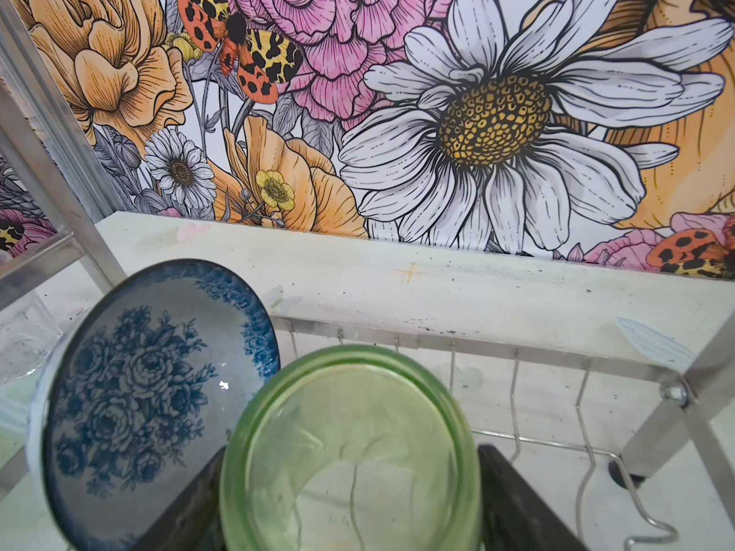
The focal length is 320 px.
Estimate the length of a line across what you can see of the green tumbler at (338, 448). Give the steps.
Real span ≈ 6.1 cm
Edge pixels: (227, 448), (474, 448)
Span in pixels = 474 - 227 = 247 px
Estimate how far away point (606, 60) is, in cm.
27.0
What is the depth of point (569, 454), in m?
0.21
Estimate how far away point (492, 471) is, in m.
0.08
